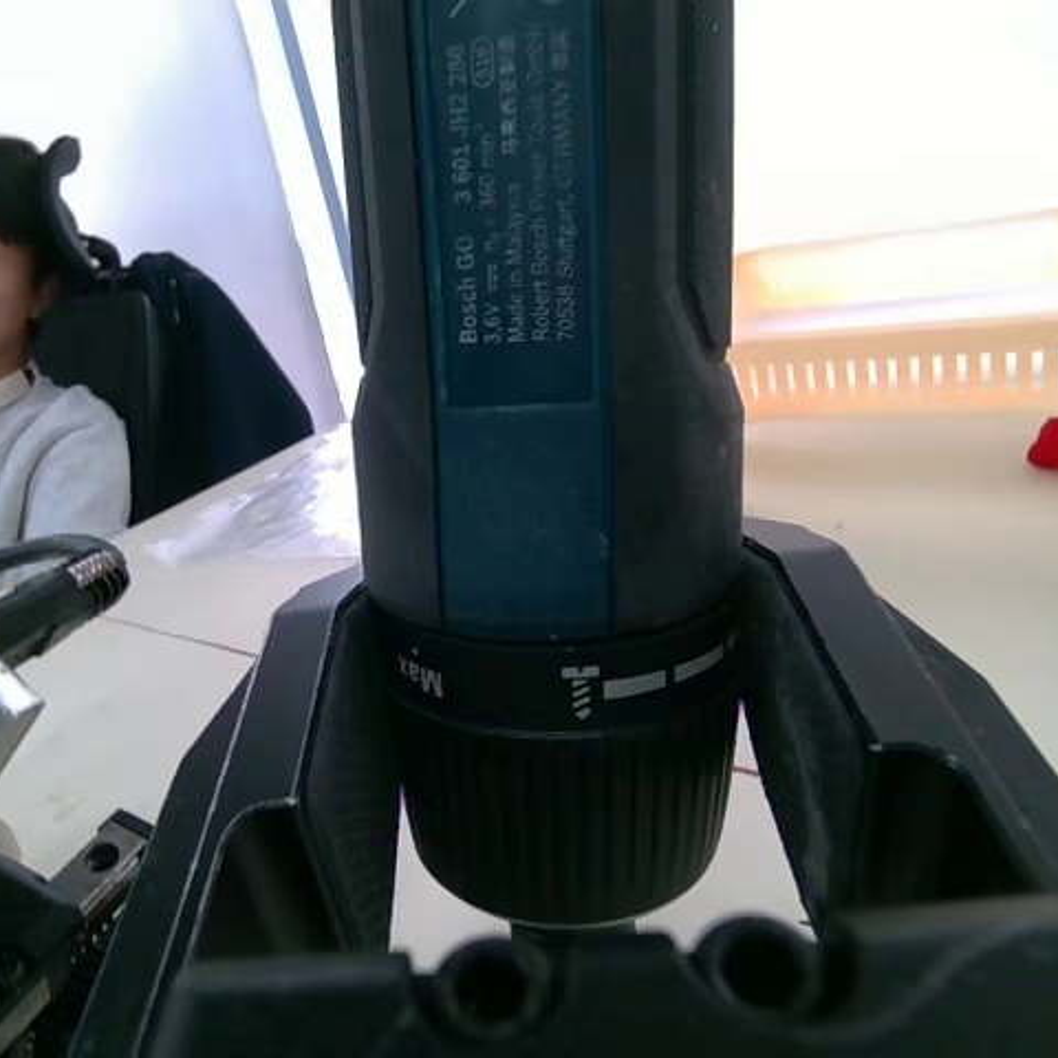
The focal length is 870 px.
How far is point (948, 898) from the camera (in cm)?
6.1
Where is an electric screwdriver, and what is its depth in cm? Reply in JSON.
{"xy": [547, 417], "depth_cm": 7.0}
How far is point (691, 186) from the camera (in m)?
0.07
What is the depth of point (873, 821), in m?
0.06
